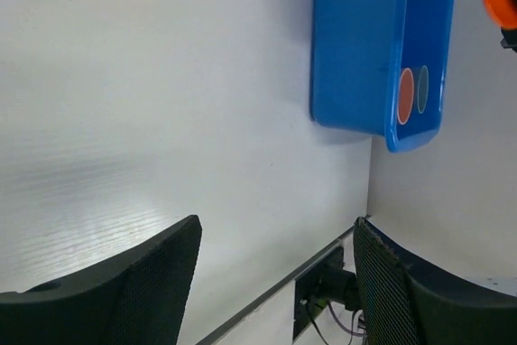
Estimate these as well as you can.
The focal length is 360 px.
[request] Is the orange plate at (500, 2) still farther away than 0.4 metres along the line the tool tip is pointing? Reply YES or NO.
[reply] NO
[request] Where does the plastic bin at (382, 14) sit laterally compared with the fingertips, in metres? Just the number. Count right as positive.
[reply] 0.125
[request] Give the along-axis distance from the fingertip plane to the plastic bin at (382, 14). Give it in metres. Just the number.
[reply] 0.382
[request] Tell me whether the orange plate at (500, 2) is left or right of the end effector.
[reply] right
